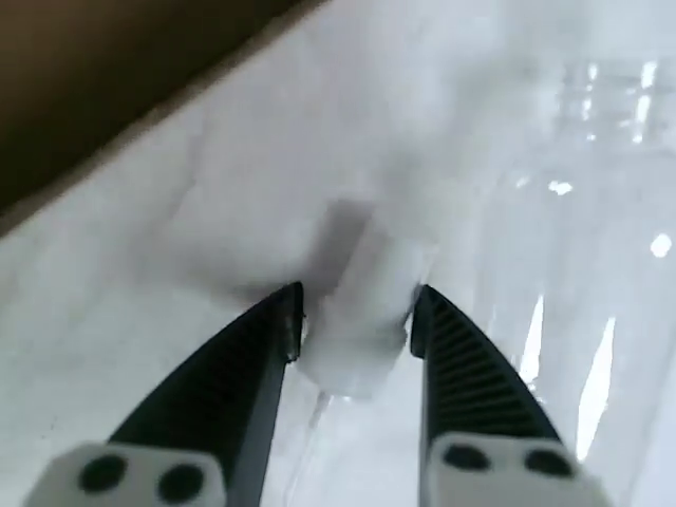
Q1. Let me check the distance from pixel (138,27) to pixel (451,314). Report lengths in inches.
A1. I get 4 in.

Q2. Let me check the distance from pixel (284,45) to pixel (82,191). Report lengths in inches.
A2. I get 2 in.

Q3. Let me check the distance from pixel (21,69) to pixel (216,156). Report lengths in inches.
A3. I get 2 in.

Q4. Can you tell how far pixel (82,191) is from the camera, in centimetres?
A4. The camera is 11 cm from pixel (82,191).

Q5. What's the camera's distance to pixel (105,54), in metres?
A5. I'd say 0.11 m.

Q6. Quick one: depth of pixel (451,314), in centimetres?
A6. Estimated at 12 cm.

